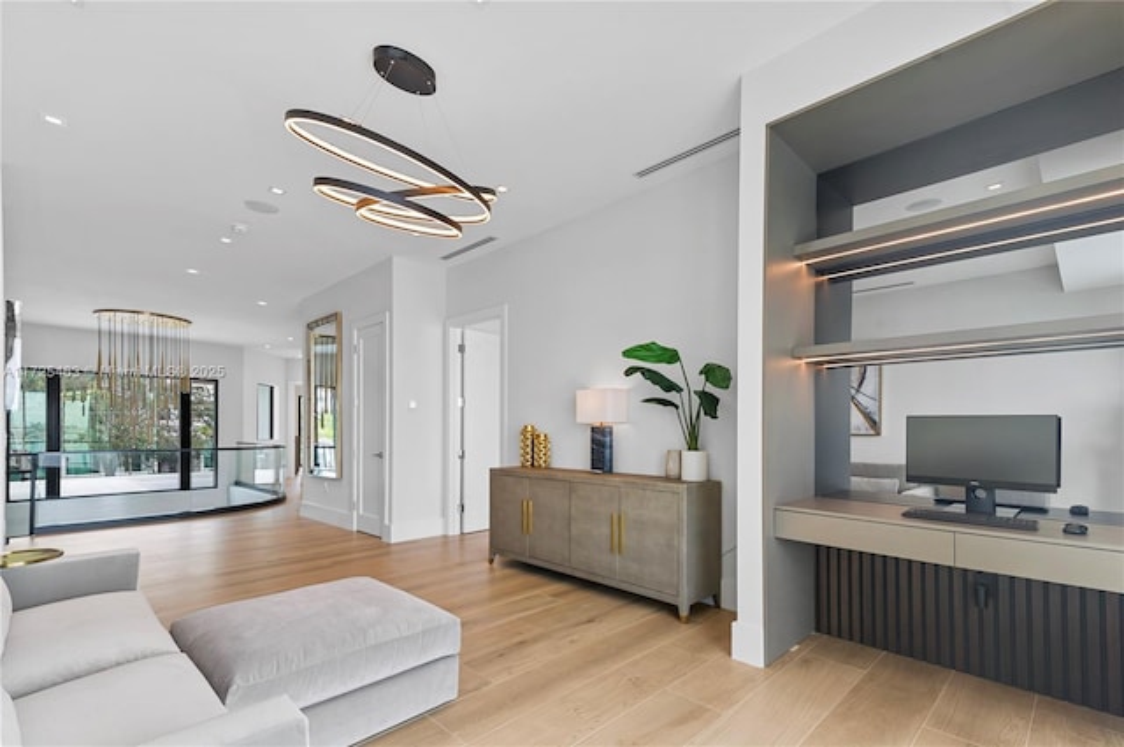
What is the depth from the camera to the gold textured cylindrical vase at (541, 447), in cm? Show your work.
Edges: (541, 431), (541, 468)
True size across the view ≈ 32.8 cm
Size in the image = 468 - 431 = 37 px
Focal length ≈ 580 px
Distance = focal length · true size / size in the image = 580 · 32.8 / 37 = 514.2 cm
